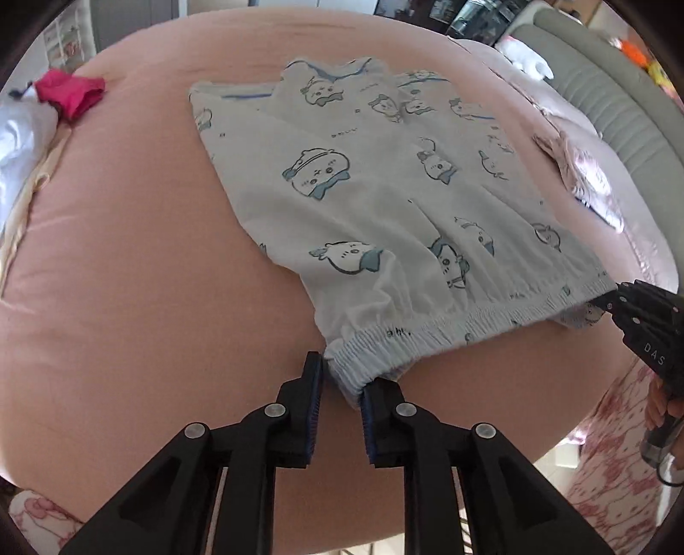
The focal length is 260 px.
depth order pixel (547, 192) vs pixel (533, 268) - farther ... pixel (547, 192)
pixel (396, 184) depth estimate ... 17.2 centimeters
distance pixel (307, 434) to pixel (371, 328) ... 5.5 centimeters
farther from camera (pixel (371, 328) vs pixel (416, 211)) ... pixel (416, 211)
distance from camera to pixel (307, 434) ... 7.1 centimeters
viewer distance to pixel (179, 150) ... 16.4 centimeters
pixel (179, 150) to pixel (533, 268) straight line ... 30.2 centimeters
